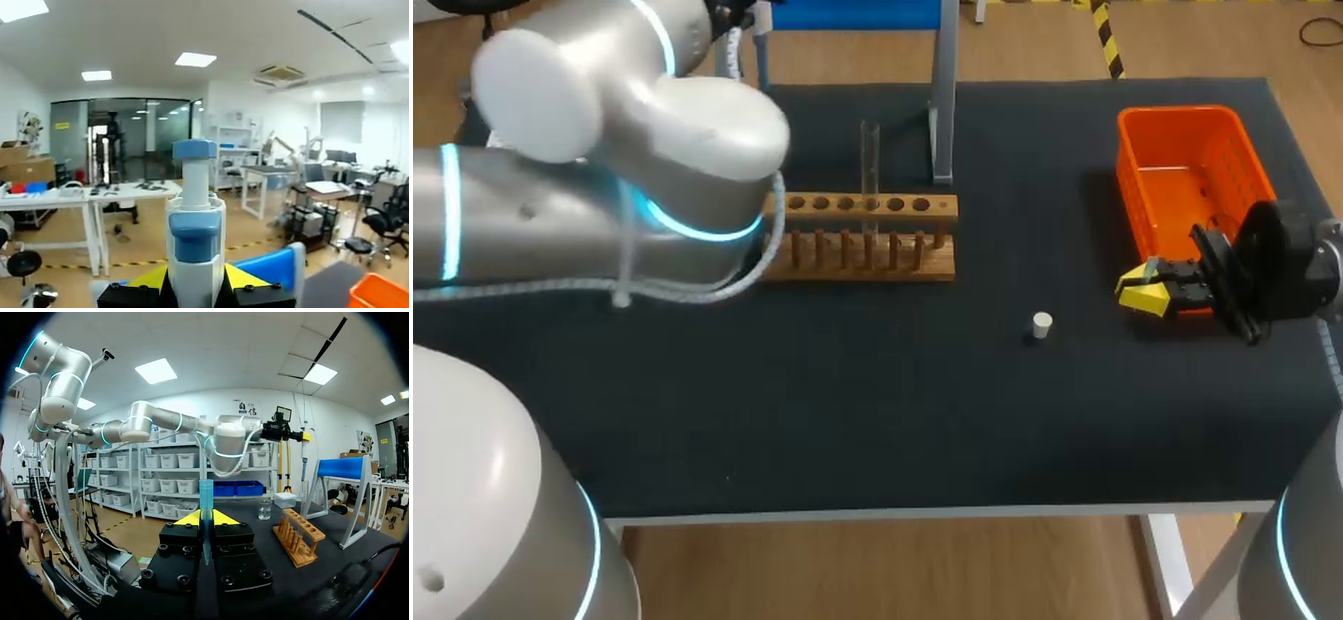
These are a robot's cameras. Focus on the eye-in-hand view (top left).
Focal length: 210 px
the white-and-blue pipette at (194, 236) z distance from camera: 0.07m
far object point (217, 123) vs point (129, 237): Point (217, 123)
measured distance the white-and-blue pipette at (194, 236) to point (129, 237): 2.64m
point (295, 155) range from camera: 2.66m
